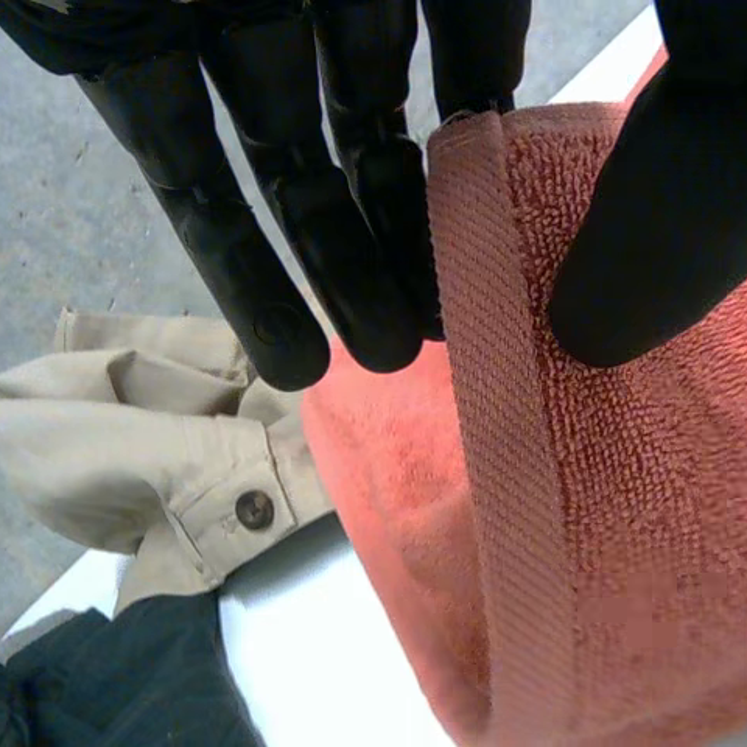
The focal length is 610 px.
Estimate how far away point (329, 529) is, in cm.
30.6
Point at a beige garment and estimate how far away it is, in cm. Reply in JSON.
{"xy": [143, 442], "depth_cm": 30.9}
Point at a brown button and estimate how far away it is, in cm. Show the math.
Location: (254, 506)
Edges: (254, 490), (254, 529)
Span in the image = 529 - 490 = 39 px
Actual span ≈ 1.7 cm
Distance from the camera = focal length × actual span / span in the image = 610 × 1.7 / 39 = 26.6 cm
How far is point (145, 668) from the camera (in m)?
0.274
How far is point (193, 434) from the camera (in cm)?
30.2
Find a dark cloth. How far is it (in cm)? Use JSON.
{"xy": [143, 680], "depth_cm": 26.8}
